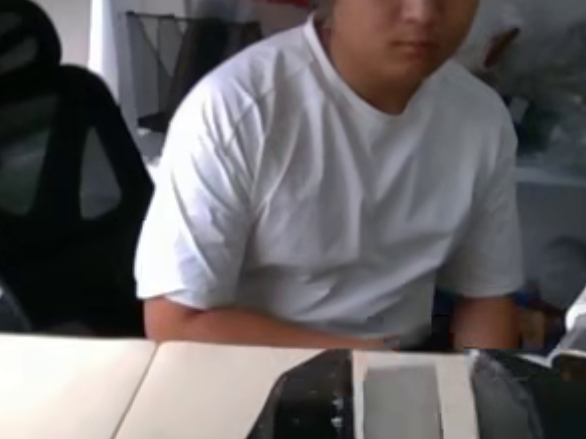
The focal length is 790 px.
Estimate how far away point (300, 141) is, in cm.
93.5
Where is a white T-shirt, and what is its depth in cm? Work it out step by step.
Location: (320, 211)
Edge pixels: (164, 148), (514, 212)
Size in the image = sqrt((514 - 164)**2 + (212 - 148)**2) = 356 px
True size ~ 47.2 cm
Distance = focal length * true size / size in the image = 790 * 47.2 / 356 = 104.7 cm
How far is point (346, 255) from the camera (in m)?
0.99
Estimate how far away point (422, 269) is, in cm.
105.4
